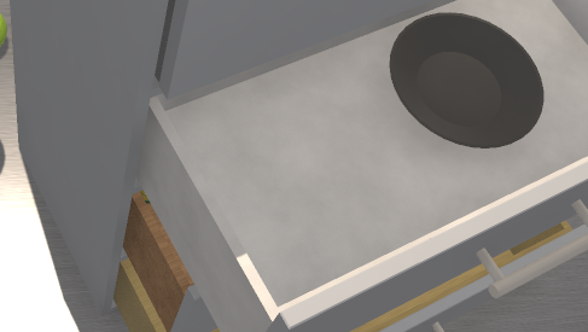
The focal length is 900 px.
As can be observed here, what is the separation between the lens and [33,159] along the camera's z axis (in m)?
0.980

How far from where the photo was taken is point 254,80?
781mm

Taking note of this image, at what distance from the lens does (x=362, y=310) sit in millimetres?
634

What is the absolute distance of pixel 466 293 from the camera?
36.19 inches

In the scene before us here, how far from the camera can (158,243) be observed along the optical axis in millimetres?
733

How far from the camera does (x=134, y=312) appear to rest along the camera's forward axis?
35.37 inches

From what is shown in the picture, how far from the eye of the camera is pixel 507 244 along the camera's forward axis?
2.393 feet

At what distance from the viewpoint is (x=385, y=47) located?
832 mm

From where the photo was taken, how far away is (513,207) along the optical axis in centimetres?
62.2
